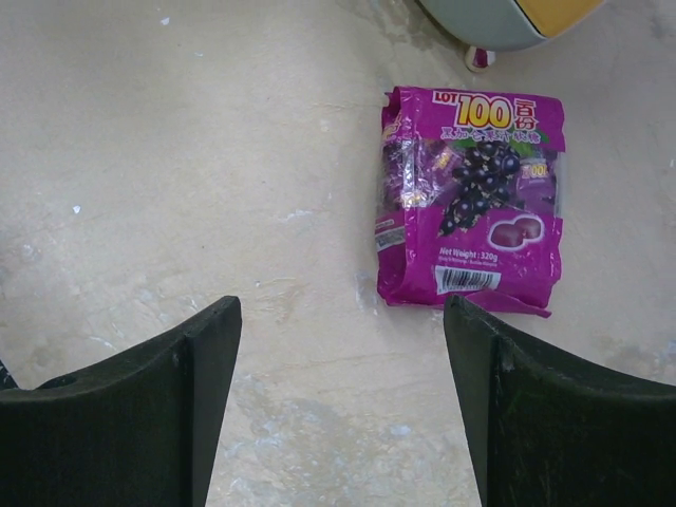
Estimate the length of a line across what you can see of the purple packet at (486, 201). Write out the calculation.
True span ≈ 13.0 cm
Opposite edges: (382, 196), (559, 206)
Apparent span = √((559 - 382)² + (206 - 196)²) = 177 px
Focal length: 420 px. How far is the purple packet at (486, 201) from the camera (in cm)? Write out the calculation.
Depth = focal length · true span / apparent span = 420 · 13.0 / 177 = 30.8 cm
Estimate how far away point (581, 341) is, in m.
0.356
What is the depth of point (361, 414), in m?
0.322
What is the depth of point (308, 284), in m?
0.326
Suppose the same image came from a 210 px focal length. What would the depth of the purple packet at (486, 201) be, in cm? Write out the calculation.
Depth = focal length · true span / apparent span = 210 · 13.0 / 177 = 15.4 cm
